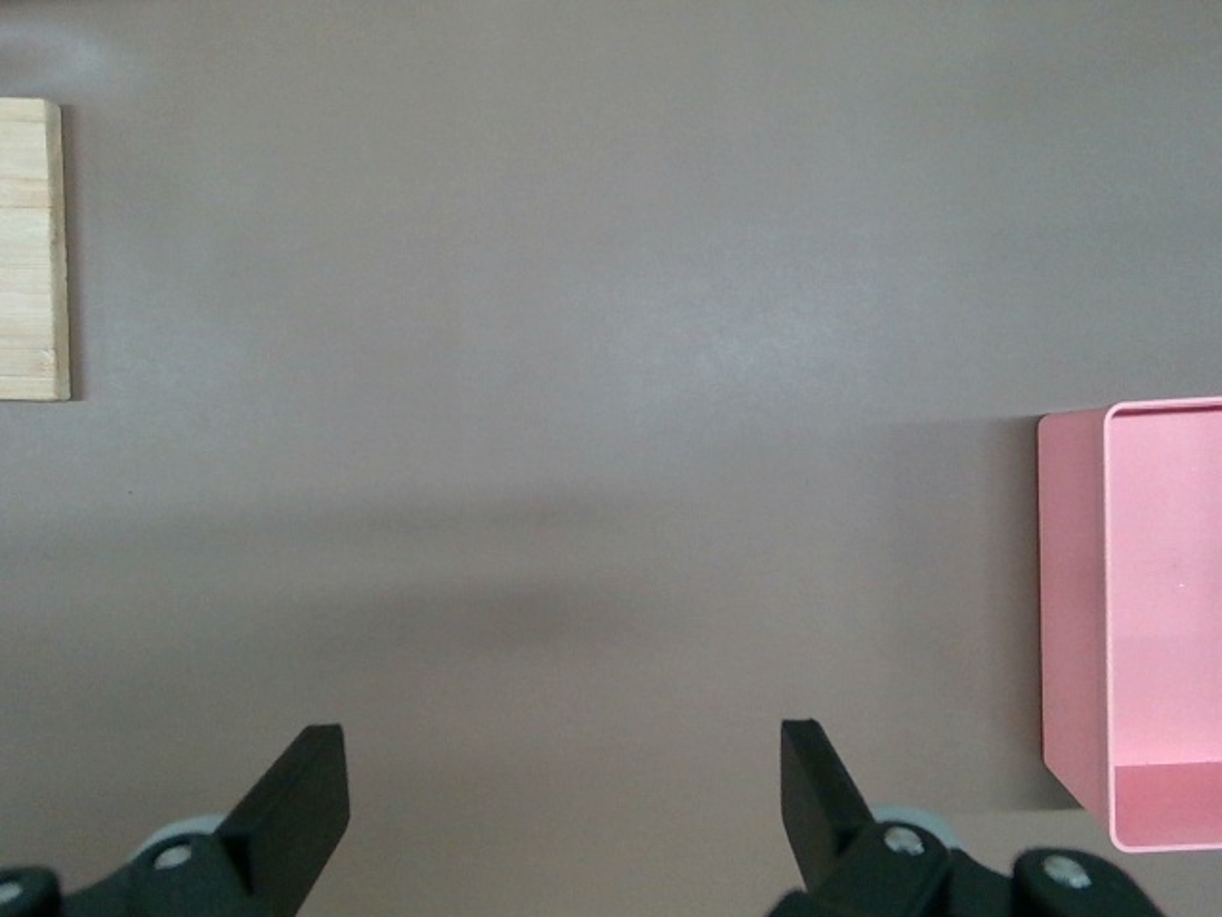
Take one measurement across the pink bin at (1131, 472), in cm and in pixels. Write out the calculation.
Real size ≈ 33.6 cm
Edge pixels: (1130, 404), (1130, 851)
Apparent size = 851 - 404 = 447 px
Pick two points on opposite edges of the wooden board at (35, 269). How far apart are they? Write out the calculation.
Real size ≈ 23.9 cm
Edge pixels: (35, 100), (35, 400)
Apparent size = 400 - 100 = 300 px
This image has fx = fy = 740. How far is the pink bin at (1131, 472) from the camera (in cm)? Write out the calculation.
Depth = focal length · real size / apparent size = 740 · 33.6 / 447 = 55.6 cm
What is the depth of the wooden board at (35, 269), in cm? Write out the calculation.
Depth = focal length · real size / apparent size = 740 · 23.9 / 300 = 59.0 cm
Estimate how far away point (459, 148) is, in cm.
59.5
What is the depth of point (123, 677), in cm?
63.1
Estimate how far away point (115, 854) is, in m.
0.640
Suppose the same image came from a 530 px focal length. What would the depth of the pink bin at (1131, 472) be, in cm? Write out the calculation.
Depth = focal length · real size / apparent size = 530 · 33.6 / 447 = 39.8 cm
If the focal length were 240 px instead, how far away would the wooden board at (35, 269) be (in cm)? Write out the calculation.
Depth = focal length · real size / apparent size = 240 · 23.9 / 300 = 19.1 cm
